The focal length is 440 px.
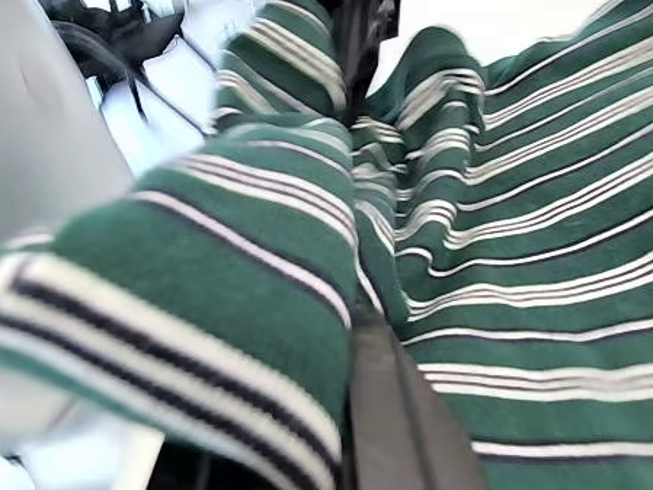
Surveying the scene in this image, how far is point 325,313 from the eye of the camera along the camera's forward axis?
0.214 feet

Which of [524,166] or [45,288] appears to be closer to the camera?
[45,288]

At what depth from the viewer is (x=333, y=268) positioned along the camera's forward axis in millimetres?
71

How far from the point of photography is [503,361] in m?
0.10

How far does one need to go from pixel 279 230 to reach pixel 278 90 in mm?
103

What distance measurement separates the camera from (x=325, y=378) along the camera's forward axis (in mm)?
62

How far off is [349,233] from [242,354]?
0.03 m

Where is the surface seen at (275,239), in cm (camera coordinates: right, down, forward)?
(-0.8, -0.1, 6.7)

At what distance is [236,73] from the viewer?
15.3 centimetres

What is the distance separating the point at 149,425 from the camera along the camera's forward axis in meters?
0.06

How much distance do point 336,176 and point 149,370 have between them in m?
0.05

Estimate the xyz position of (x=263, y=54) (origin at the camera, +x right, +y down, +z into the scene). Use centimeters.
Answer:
(-2.2, -6.8, 15.8)

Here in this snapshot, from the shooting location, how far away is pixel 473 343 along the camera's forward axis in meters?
0.10

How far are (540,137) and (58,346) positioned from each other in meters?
0.15

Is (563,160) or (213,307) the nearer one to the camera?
(213,307)

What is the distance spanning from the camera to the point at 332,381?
63mm

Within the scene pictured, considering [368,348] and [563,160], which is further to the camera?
[563,160]

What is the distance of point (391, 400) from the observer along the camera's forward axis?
0.202 ft

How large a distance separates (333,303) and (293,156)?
3.2 centimetres

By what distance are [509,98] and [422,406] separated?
0.16 metres

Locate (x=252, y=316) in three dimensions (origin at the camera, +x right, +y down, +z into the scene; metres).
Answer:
(-0.010, 0.010, 0.061)
